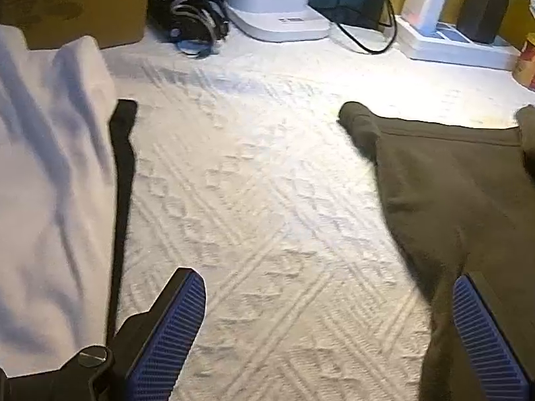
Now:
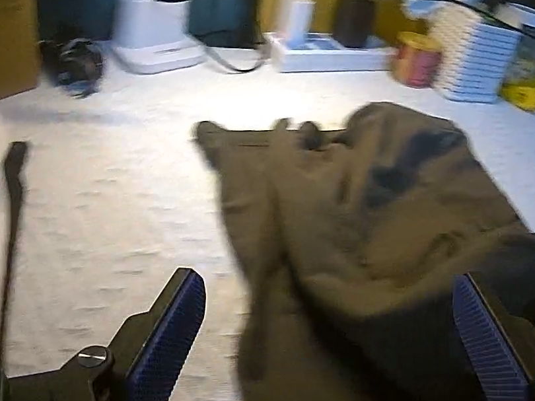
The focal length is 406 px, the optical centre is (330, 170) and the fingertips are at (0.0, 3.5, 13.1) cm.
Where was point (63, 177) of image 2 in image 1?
[185, 148]
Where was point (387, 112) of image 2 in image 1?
out of view
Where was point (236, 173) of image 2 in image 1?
[398, 165]
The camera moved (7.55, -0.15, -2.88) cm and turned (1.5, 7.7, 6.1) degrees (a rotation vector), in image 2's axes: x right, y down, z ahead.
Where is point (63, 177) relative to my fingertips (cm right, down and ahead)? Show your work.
In image 1: (185, 148)
Lens distortion: too large to triangulate
Depth ≈ 24.9 cm
Right of the camera ≈ -19.4 cm
Down from the camera ≈ 0.5 cm
Offset = (right, down, depth) − fingertips = (-19.4, 0.5, 24.9) − (0.0, 3.5, 13.1) = (-19.4, -3.0, 11.8) cm
Would the fingertips close on that exact spot? no
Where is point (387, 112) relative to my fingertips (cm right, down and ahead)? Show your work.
In image 1: out of view, so can't triangulate
Depth ≈ 34.5 cm
Right of the camera = (x − centre x) × depth / focal length = (387 − 330) × 34.5 / 406 = 4.8 cm
Down from the camera = (y − centre y) × depth / focal length = (112 − 170) × 34.5 / 406 = -4.9 cm
Offset = (right, down, depth) − fingertips = (4.8, -4.9, 34.5) − (0.0, 3.5, 13.1) = (4.8, -8.4, 21.4) cm
Would the fingertips close on that exact spot? no
